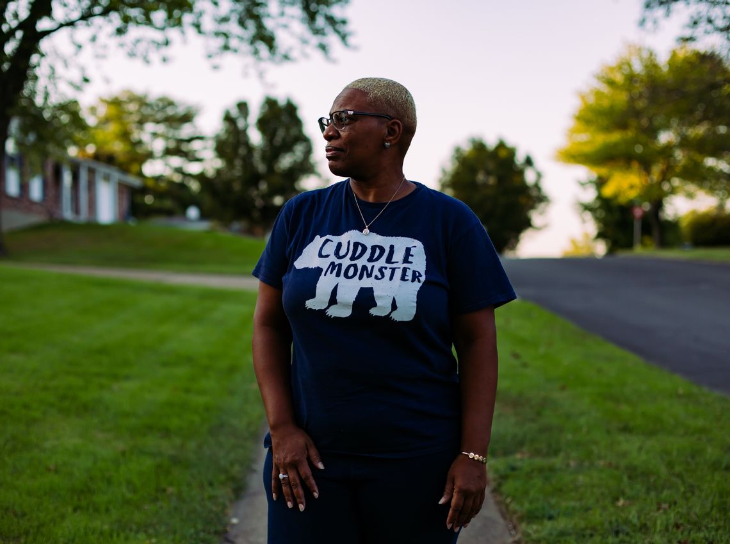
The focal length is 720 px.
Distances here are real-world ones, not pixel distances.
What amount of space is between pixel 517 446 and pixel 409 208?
388cm

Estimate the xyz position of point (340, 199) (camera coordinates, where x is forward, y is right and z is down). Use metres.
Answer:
(2.23, -0.07, -0.23)

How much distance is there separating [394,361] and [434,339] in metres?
0.14

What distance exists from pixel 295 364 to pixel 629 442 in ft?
12.8

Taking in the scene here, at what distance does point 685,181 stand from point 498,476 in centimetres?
3650

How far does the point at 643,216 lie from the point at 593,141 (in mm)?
12484

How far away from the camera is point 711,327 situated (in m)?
10.4

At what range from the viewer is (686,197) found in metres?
39.0

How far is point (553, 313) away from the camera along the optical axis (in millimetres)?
12328

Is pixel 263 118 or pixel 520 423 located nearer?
pixel 520 423

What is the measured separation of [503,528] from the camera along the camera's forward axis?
4.20m

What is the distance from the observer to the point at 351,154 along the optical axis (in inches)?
85.4

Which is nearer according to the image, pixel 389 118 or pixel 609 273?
pixel 389 118

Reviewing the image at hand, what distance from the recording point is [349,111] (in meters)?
2.14

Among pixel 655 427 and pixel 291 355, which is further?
pixel 655 427

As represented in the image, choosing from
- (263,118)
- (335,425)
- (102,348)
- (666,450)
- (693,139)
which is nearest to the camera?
(335,425)

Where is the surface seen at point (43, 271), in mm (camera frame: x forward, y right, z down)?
(14797, -6646, -13)

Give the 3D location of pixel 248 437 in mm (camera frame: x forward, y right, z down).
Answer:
(5965, -968, 1381)

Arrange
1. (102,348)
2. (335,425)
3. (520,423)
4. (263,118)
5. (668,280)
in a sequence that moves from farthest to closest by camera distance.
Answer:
(263,118), (668,280), (102,348), (520,423), (335,425)

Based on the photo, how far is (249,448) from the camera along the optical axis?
5.70m

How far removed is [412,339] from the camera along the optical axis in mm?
2035

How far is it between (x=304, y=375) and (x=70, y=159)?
34272mm

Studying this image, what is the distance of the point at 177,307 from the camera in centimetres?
1245
